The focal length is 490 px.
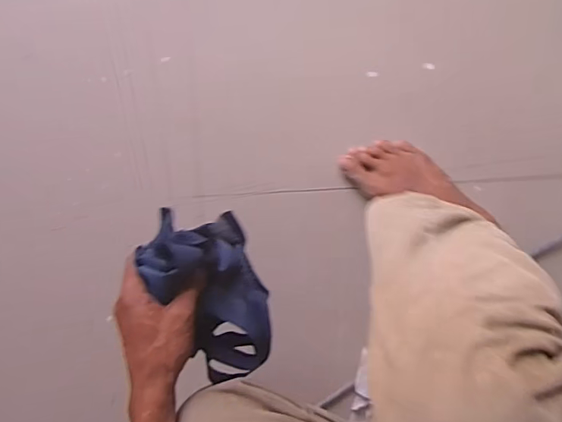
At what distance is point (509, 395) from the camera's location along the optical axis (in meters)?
0.229

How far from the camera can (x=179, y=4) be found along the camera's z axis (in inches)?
28.72

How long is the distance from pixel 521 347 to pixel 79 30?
2.454 ft

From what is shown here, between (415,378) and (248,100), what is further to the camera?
(248,100)

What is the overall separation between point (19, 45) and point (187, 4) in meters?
0.277

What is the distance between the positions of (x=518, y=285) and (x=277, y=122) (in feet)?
1.731

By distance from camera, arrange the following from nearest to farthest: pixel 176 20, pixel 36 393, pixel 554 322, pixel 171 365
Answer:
1. pixel 554 322
2. pixel 171 365
3. pixel 176 20
4. pixel 36 393

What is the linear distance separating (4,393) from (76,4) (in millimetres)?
1072

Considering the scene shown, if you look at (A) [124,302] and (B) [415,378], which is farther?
(A) [124,302]

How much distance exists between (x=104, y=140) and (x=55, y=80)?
117 millimetres

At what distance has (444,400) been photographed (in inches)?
9.17

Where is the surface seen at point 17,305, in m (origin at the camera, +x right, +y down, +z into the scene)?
(-0.711, 0.255, 1.326)

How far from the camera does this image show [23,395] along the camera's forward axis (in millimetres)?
1356

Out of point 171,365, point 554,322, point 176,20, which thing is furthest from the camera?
point 176,20

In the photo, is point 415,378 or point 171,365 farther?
point 171,365

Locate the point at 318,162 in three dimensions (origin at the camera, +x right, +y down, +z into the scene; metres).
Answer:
(0.061, -0.079, 0.790)

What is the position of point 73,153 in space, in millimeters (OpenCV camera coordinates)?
(-322, -89, 764)

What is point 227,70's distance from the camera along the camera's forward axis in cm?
76.9

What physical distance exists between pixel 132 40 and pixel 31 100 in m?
0.187

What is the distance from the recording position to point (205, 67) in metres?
0.752

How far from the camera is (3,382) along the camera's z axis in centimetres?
131.9

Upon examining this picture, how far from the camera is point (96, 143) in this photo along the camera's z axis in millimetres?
766

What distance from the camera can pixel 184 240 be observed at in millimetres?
496
